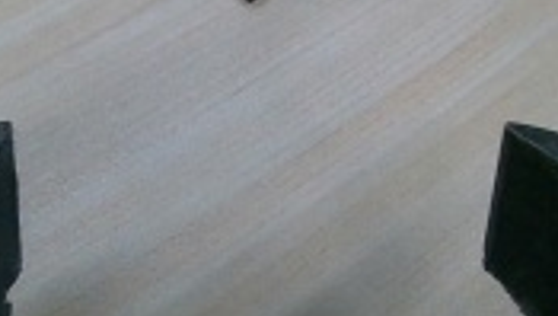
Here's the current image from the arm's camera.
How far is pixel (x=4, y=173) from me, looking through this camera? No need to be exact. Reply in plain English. The distance from the camera to pixel (x=4, y=173) is 0.08 m.
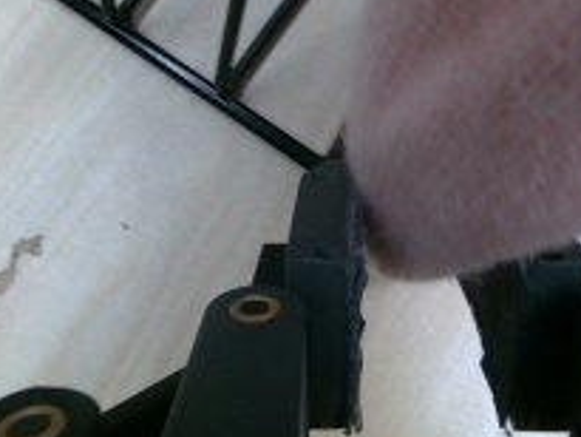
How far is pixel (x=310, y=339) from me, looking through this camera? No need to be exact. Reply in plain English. The distance from the camera to pixel (x=310, y=339) is 0.08 m.
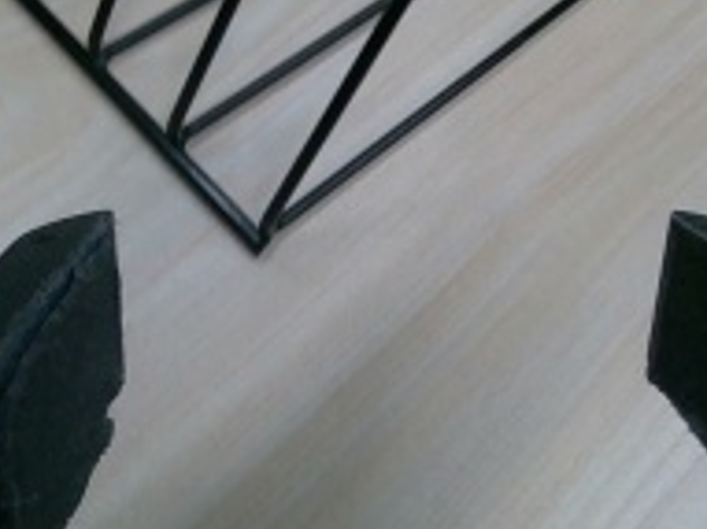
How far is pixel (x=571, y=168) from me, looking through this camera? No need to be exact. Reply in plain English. The distance from the camera to pixel (x=571, y=168) is 0.21 m.
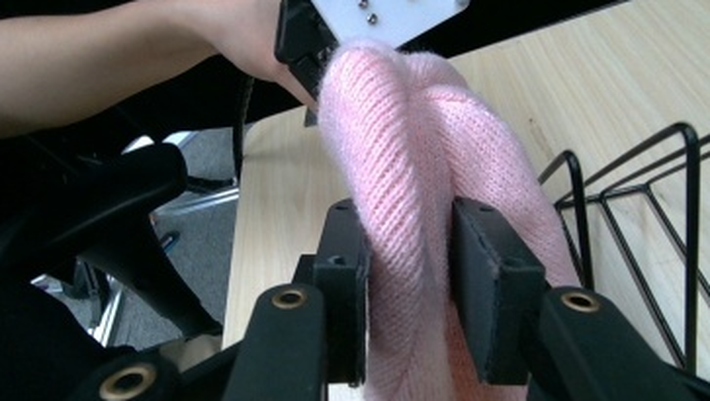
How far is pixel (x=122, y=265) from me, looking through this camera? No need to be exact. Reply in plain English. The distance from the camera to pixel (x=122, y=265) is 0.49 m.
